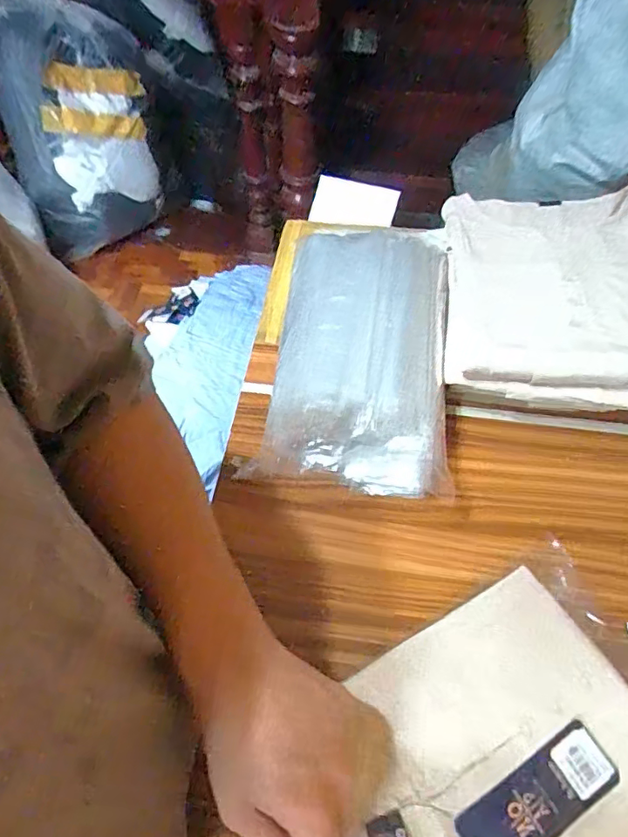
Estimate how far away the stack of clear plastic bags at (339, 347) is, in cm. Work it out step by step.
Edges: (369, 230), (369, 494)
Actual size ≈ 28.2 cm
Apparent size = 494 - 230 = 264 px
Focal length ≈ 540 px
Depth = focal length × actual size / apparent size = 540 × 28.2 / 264 = 57.7 cm
